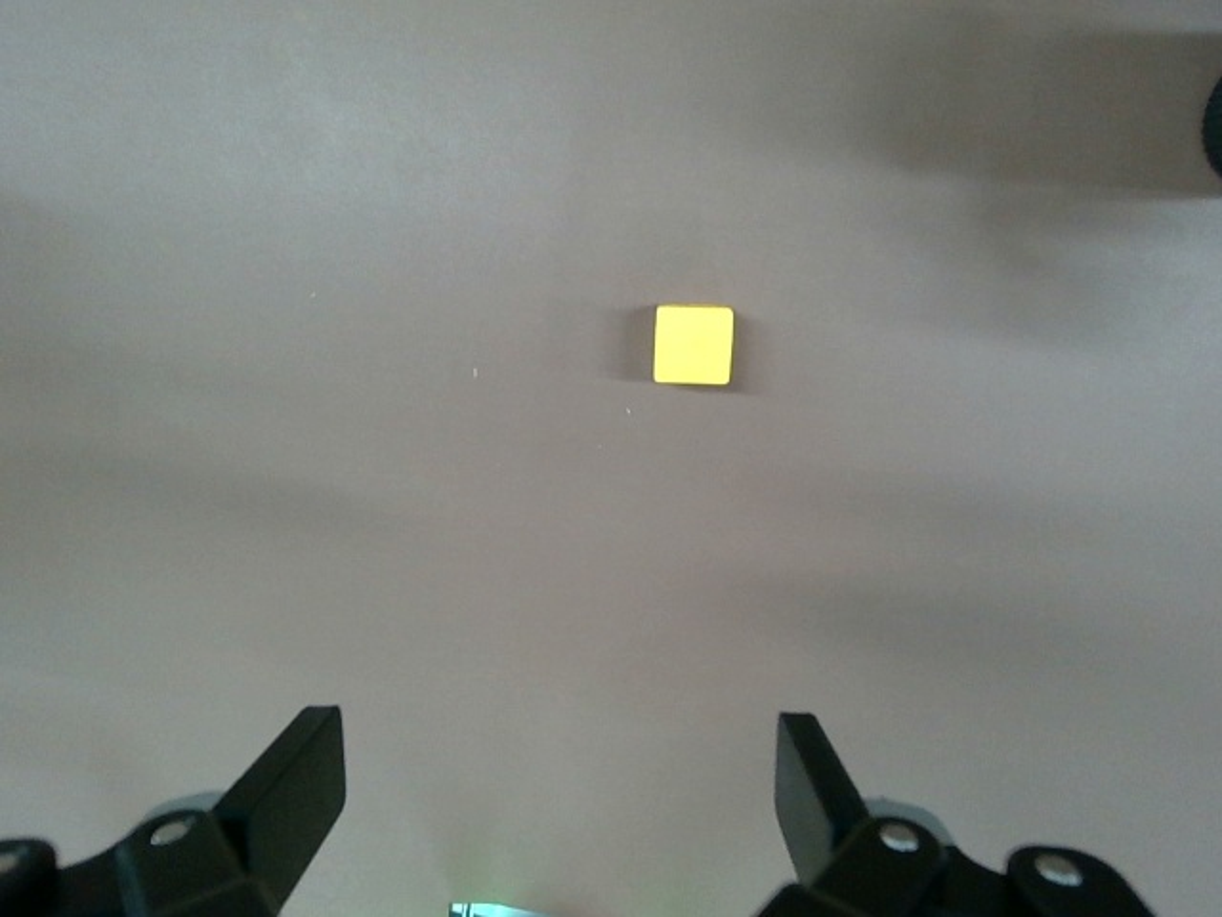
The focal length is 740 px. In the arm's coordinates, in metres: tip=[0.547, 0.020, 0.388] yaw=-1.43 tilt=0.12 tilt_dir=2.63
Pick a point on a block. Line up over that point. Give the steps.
Block: at (692, 342)
Where the gripper would land: (635, 428)
Offset right in the image ≈ 0.040 m
Offset up in the image ≈ 0.065 m
Image right, in the arm's axes = (cos(yaw), sin(yaw)) = (cos(-1.43), sin(-1.43)) = (0.140, -0.990)
Image up, in the arm's axes = (-sin(yaw), cos(yaw)) = (0.990, 0.140)
Move = offset right × image right + offset up × image up = 0.040 × (0.140, -0.990) + 0.065 × (0.990, 0.140) = (0.070, -0.031) m
Goal = tip + move = (0.547, 0.020) + (0.070, -0.031) = (0.617, -0.011) m
Distance to move = √(0.070² + (-0.031)²) = 0.077 m
Lined up before moving (within 0.02 m)? 0.077 ≥ 0.02, so no
